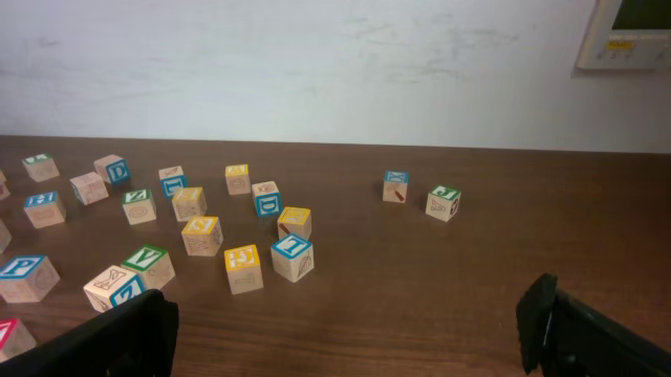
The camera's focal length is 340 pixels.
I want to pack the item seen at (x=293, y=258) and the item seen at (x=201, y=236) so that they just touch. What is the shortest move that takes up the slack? 3 inches
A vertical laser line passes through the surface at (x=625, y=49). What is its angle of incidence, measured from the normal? 88 deg
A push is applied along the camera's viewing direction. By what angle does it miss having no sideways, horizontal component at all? 60 deg
